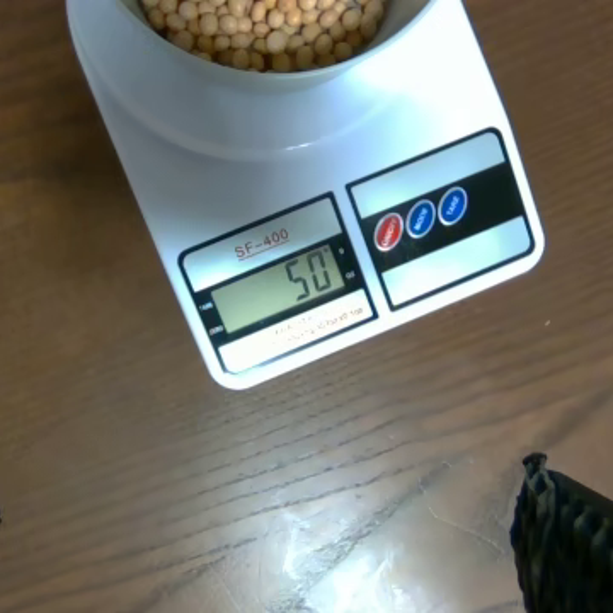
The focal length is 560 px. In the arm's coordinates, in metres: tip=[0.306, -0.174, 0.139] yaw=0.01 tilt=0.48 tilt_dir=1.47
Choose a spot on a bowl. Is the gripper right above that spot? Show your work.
Bowl: at (269, 85)
Spot straight below the gripper: (235, 392)
Error right in the image ≈ 0.010 m
Error up in the image ≈ 0.110 m
Image right, in the arm's axes = (cos(yaw), sin(yaw)) = (cos(0.01), sin(0.01)) = (1.000, 0.010)
Image up, in the arm's axes = (-sin(yaw), cos(yaw)) = (-0.010, 1.000)
Move = error right × image right + error up × image up = 0.010 × (1.000, 0.010) + 0.110 × (-0.010, 1.000) = (0.009, 0.110) m
Target = tip + move = (0.306, -0.174) + (0.009, 0.110) = (0.315, -0.064) m
Length of the move = √(0.009² + 0.110²) = 0.110 m
Lined up (within 0.02 m)? 0.110 ≥ 0.02, so no
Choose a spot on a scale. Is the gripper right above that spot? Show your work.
Scale: at (455, 203)
Spot straight below the gripper: (235, 392)
Error right in the image ≈ 0.090 m
Error up in the image ≈ 0.080 m
Image right, in the arm's axes = (cos(yaw), sin(yaw)) = (cos(0.01), sin(0.01)) = (1.000, 0.010)
Image up, in the arm's axes = (-sin(yaw), cos(yaw)) = (-0.010, 1.000)
Move = error right × image right + error up × image up = 0.090 × (1.000, 0.010) + 0.080 × (-0.010, 1.000) = (0.089, 0.081) m
Target = tip + move = (0.306, -0.174) + (0.089, 0.081) = (0.395, -0.093) m
Length of the move = √(0.089² + 0.081²) = 0.120 m
Lined up (within 0.02 m)? 0.120 ≥ 0.02, so no
